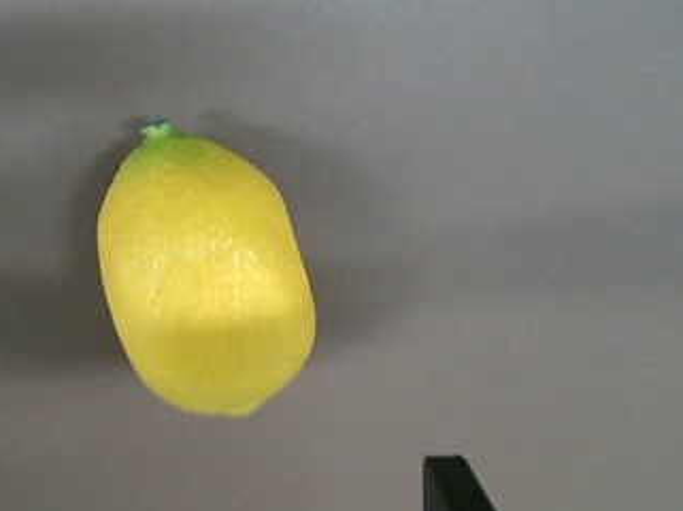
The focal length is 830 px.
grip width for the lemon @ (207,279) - 5.8 cm.
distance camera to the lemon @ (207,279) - 22.3 cm.
